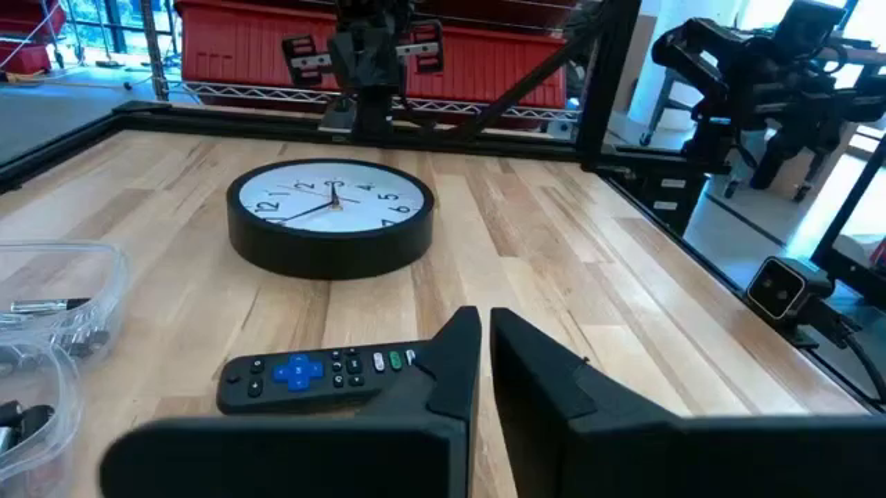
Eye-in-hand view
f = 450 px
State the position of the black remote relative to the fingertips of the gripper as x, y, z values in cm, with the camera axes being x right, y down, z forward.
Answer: (-9.9, 6.0, 16.7)
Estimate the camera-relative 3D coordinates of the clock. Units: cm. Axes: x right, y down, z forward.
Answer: (-11.2, -3.2, 43.3)
